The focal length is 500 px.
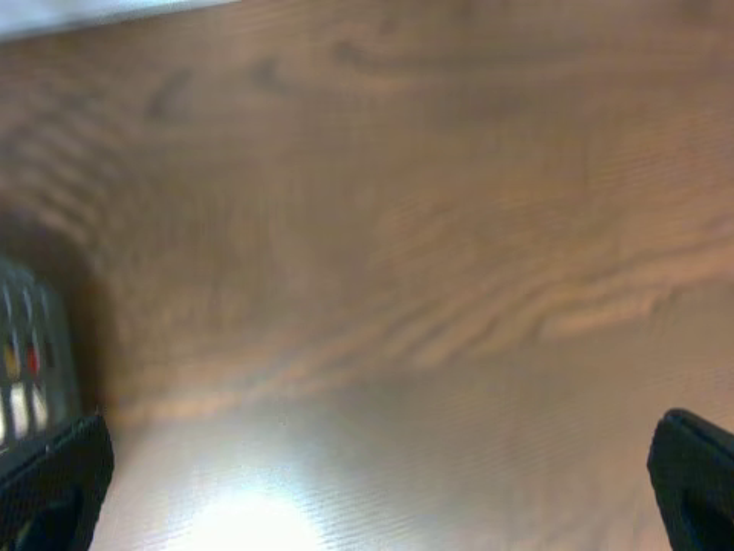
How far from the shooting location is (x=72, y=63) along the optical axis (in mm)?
440

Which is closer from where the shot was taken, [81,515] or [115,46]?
[81,515]

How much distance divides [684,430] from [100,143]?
473 millimetres

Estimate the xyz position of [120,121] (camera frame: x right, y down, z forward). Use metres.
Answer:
(-0.214, -0.133, 0.435)

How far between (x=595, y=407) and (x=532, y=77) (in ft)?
0.958

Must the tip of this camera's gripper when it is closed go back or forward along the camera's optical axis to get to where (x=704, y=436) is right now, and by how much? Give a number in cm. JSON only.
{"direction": "back", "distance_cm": 2.0}

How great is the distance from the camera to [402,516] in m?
0.400

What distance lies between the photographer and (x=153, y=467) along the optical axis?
0.405 metres

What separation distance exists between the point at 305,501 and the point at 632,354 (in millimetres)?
298

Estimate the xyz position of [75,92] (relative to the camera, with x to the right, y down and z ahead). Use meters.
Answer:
(-0.254, -0.160, 0.438)

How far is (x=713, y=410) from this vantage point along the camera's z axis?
15.95 inches

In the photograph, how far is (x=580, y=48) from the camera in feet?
1.439

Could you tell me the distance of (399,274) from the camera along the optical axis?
0.419 metres

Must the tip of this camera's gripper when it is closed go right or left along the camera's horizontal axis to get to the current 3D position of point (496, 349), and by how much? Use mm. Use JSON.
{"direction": "right", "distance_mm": 105}

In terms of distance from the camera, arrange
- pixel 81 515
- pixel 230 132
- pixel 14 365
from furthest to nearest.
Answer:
pixel 230 132
pixel 14 365
pixel 81 515

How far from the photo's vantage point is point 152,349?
0.414 m

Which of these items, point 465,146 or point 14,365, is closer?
point 14,365

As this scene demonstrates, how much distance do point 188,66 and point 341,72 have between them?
135 mm

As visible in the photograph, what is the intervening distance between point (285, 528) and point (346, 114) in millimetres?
349

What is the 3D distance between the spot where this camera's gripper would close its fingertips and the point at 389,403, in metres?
0.322

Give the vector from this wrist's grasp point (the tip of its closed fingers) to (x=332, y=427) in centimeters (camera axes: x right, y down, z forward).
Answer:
(-3.1, 9.0, 31.2)

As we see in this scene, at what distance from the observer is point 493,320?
0.415 meters

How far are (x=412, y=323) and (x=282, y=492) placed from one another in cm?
17.2

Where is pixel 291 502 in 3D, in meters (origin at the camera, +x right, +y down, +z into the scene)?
(-0.061, 0.183, 0.402)

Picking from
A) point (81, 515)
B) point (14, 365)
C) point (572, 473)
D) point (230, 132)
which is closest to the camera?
point (81, 515)

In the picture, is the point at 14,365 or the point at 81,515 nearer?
the point at 81,515

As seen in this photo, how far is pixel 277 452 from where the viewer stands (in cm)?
40.5
